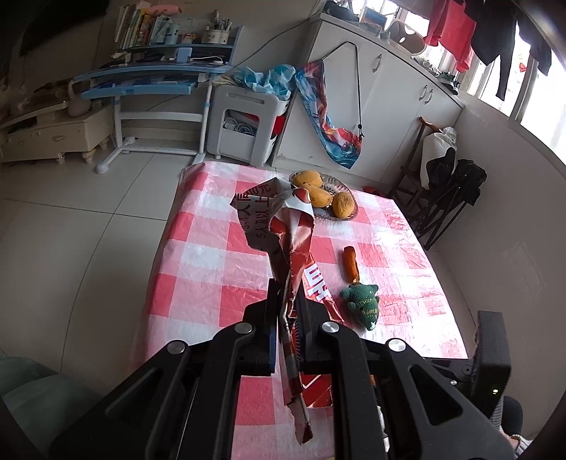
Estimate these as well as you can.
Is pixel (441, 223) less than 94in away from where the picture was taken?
yes
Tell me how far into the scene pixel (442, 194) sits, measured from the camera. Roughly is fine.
40in
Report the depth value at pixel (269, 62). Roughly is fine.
40in
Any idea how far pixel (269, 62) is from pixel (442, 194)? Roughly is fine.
51in
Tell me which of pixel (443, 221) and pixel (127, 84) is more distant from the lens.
pixel (443, 221)
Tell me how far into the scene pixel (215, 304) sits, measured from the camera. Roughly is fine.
9in
